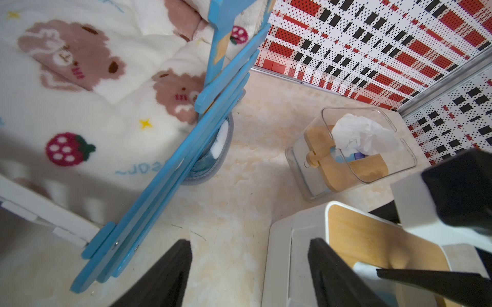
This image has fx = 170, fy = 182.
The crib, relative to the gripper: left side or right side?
My answer: left.
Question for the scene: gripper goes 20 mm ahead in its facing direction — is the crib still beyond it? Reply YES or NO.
NO
